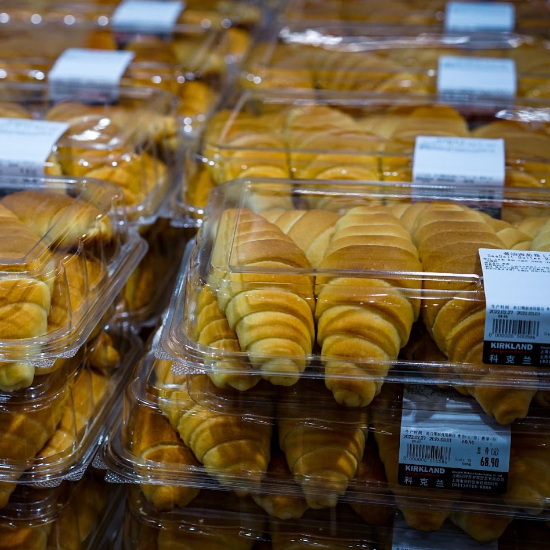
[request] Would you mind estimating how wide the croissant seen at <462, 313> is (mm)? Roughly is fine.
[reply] 69 millimeters
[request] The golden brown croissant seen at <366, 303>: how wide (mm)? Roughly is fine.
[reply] 68 millimeters
